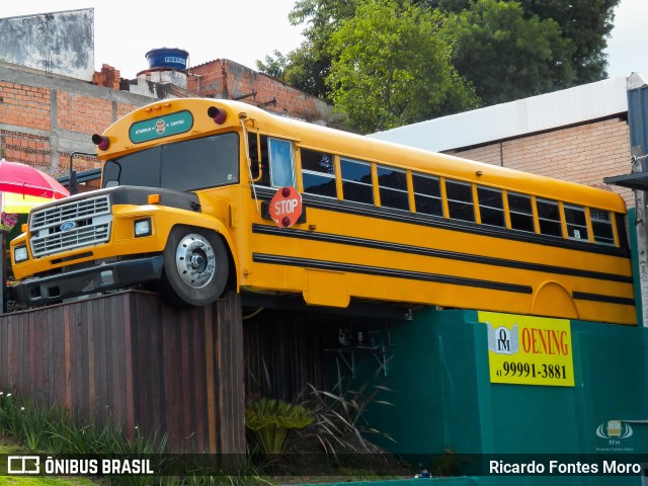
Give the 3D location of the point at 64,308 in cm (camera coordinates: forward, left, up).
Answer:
(1302, 283, -71)

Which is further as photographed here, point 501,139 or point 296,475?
point 501,139

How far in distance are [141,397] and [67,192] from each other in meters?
9.53

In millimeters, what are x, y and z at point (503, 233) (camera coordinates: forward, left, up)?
(16984, -2553, 137)

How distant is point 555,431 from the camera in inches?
659

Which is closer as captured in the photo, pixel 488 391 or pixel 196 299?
pixel 196 299

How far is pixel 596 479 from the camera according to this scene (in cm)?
1698

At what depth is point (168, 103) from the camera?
1438cm

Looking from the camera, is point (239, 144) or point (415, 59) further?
point (415, 59)

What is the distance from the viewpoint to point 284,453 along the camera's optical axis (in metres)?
14.1

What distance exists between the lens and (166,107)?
14414mm

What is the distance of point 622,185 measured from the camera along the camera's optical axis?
1809cm

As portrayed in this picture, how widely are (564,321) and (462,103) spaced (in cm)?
2107

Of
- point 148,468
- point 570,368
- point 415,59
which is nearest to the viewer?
point 148,468

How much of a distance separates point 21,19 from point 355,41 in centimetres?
944

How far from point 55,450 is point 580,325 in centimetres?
853

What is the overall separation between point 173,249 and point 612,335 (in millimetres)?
8109

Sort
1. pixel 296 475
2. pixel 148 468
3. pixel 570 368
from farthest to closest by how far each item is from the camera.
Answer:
pixel 570 368, pixel 296 475, pixel 148 468

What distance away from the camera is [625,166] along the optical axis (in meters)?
19.7

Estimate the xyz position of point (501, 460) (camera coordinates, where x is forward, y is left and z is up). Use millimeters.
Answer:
(15547, -2311, -2824)

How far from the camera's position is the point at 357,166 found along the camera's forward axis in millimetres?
15164

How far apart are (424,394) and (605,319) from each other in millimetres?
4178

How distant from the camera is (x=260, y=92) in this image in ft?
123
